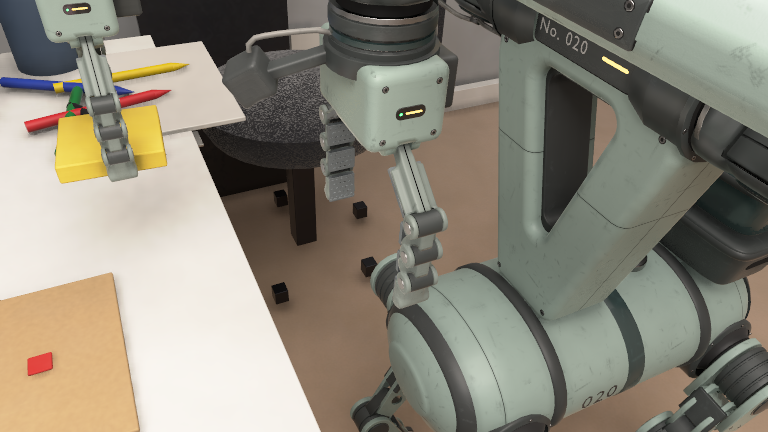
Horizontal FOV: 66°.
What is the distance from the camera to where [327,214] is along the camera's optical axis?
1.902m

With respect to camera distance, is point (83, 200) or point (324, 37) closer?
point (324, 37)

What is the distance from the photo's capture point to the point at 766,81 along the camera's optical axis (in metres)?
0.174

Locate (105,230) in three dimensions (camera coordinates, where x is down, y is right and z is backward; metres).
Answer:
(0.017, -0.320, -0.680)

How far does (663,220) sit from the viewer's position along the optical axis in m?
0.626

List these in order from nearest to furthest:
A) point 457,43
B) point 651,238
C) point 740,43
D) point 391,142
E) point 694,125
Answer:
1. point 740,43
2. point 391,142
3. point 694,125
4. point 651,238
5. point 457,43

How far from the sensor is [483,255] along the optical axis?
178.0 centimetres

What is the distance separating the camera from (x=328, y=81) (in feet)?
1.239

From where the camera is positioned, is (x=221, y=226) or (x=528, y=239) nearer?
(x=221, y=226)

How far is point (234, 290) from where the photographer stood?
0.615m

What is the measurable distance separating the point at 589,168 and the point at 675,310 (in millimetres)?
253

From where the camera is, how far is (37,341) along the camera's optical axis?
1.794ft

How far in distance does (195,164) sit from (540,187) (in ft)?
1.475

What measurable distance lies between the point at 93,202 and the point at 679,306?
789 mm

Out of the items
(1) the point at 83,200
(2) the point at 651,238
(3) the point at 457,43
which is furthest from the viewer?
(3) the point at 457,43

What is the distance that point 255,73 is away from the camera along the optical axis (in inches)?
13.12

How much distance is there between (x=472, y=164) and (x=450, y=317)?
1.450 meters

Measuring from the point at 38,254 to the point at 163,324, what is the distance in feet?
0.612

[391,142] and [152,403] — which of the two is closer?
[391,142]

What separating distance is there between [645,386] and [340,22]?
1391 millimetres

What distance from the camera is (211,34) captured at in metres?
1.624

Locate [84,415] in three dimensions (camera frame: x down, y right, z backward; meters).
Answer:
(0.165, -0.248, -0.490)

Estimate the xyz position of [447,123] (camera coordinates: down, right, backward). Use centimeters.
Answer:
(-37.3, 25.6, -239.2)
